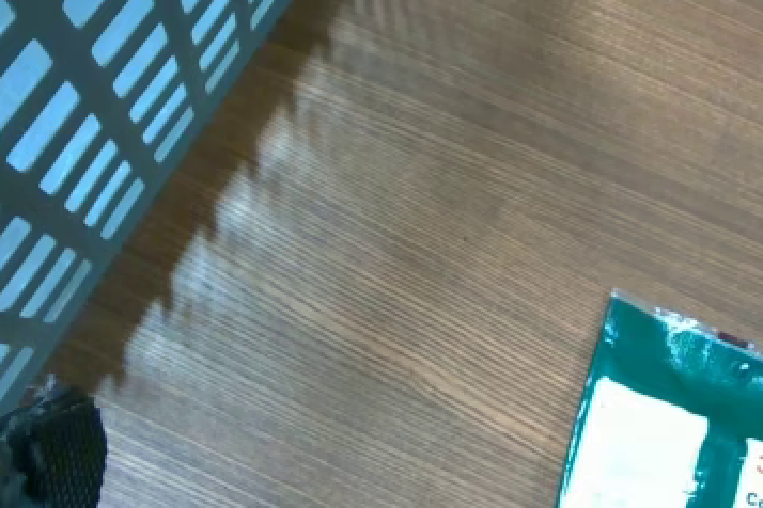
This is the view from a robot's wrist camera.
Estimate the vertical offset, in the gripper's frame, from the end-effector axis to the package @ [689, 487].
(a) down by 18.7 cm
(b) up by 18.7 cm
a
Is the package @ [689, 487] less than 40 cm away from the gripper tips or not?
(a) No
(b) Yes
b
